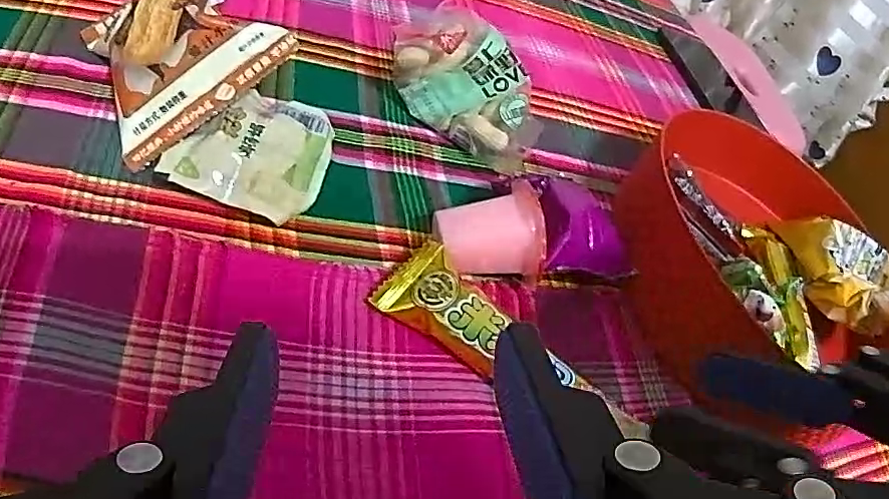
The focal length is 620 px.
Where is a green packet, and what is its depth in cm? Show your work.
Pixel: (259, 158)
Edges: (200, 129), (324, 177)
Size in pixels = √((324 − 200)² + (177 − 129)²) = 133 px
True size ≈ 5.7 cm
Distance from the camera = focal length × true size / size in pixels = 620 × 5.7 / 133 = 26.6 cm
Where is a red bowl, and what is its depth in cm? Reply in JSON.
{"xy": [755, 181], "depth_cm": 38.7}
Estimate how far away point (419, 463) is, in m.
0.200
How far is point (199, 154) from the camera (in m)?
0.246
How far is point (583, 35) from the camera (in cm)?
50.4
